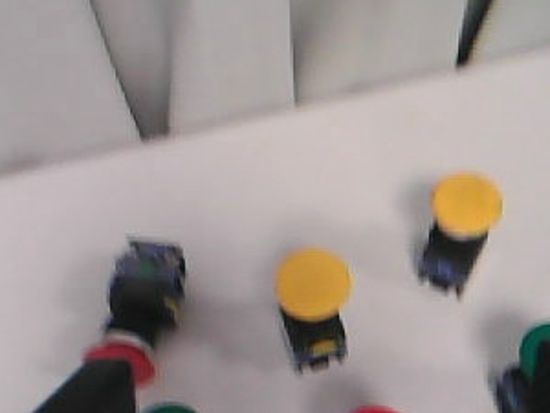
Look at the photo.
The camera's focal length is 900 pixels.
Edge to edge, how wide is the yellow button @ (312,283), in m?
0.037 meters
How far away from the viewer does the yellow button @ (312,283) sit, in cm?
44.6 centimeters
